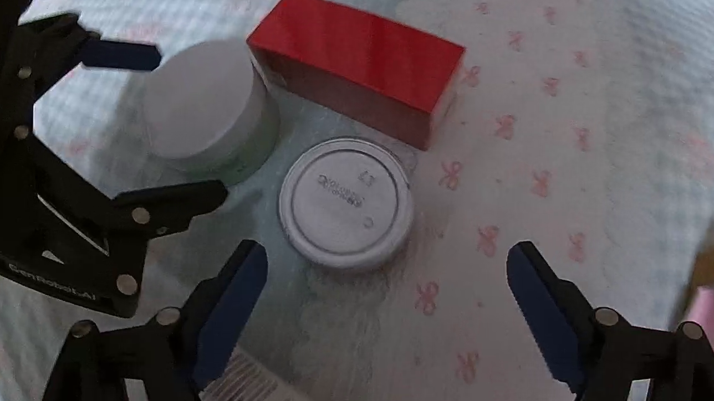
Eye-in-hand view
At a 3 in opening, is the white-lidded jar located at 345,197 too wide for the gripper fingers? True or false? false
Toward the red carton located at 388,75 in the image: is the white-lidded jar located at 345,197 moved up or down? up
